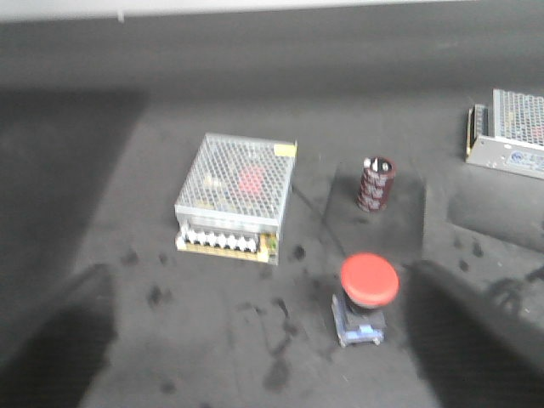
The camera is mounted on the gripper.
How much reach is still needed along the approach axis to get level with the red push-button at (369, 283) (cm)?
Around 13.7 centimetres forward.

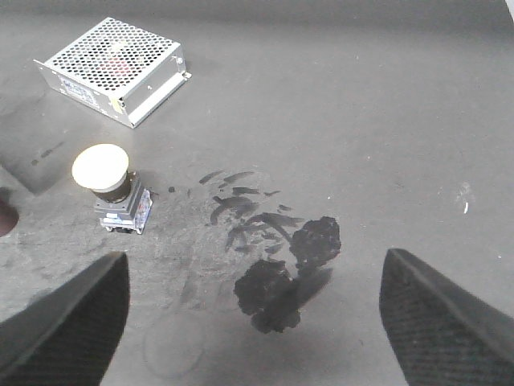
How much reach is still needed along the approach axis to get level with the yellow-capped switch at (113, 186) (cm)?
Around 16.8 centimetres forward.

